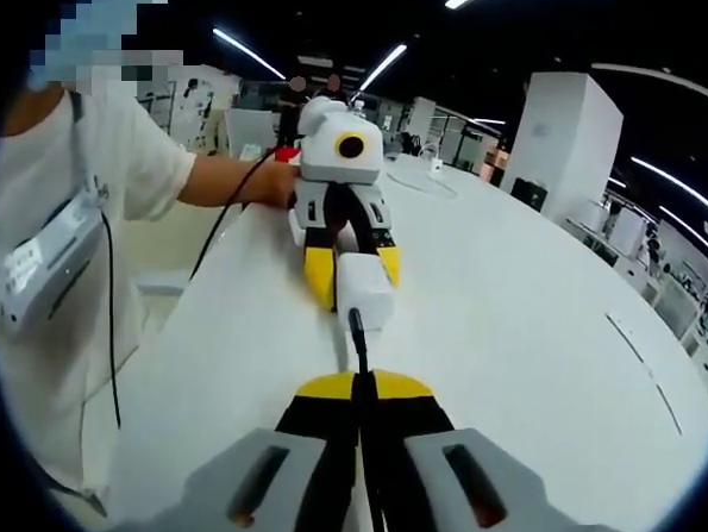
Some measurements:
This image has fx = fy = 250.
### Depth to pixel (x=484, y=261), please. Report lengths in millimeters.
Close to 323 mm.

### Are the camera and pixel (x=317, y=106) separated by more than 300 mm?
No.

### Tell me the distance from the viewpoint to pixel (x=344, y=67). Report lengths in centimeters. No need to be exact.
Depth: 462 cm.

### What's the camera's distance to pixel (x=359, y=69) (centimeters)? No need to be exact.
467 cm.

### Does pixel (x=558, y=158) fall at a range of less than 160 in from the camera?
Yes.

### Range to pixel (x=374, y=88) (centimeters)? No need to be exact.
Roughly 512 cm.

